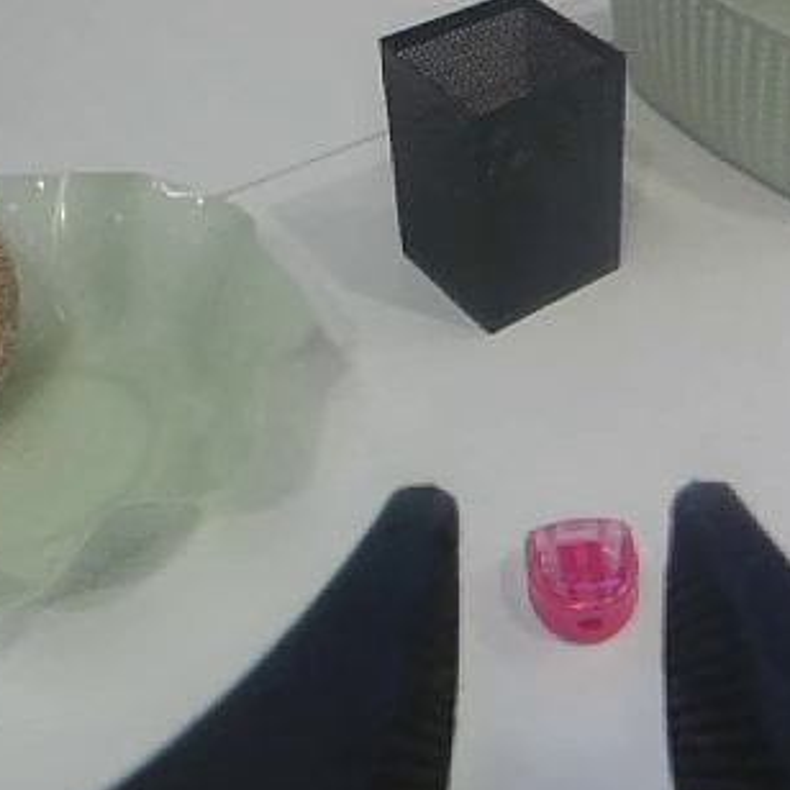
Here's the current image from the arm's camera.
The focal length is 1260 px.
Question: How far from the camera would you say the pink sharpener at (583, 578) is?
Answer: 0.409 m

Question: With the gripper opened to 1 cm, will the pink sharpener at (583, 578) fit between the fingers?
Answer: No

